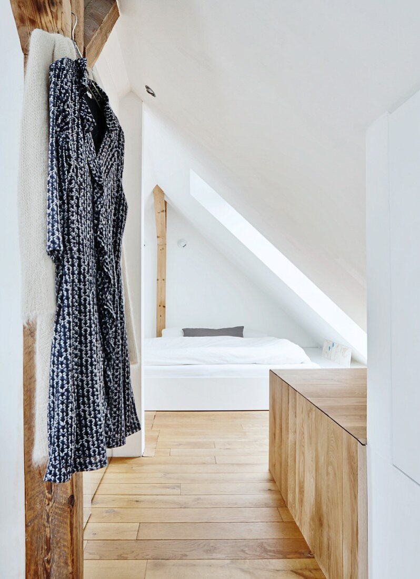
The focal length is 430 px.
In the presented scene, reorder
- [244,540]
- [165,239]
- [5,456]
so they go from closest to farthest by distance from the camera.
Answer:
1. [5,456]
2. [244,540]
3. [165,239]

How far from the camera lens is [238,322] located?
5.79m

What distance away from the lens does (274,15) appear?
1032 millimetres

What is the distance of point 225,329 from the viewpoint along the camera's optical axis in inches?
209

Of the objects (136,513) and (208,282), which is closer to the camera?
(136,513)

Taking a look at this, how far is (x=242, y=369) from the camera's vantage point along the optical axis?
3773 millimetres

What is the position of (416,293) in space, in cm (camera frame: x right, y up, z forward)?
(44, -1, 91)

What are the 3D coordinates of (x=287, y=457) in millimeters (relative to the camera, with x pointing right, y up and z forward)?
(372, -804, 2051)

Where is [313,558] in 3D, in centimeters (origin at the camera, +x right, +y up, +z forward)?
(41, -107, 170)

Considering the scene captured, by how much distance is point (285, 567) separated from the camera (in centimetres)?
162

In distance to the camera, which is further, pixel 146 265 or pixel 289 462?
pixel 146 265

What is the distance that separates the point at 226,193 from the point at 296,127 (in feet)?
6.23

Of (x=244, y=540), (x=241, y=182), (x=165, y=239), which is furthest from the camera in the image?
(x=165, y=239)

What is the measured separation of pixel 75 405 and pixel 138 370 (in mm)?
1938

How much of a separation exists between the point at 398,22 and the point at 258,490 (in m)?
2.15

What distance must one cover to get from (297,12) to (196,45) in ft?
2.17

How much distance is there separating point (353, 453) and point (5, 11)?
1497 millimetres

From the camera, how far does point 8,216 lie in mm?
1076

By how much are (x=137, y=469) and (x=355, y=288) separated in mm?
1641

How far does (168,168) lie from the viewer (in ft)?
14.4

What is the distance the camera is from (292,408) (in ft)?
6.60

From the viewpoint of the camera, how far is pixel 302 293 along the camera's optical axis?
4098 mm

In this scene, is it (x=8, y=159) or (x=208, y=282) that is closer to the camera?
(x=8, y=159)
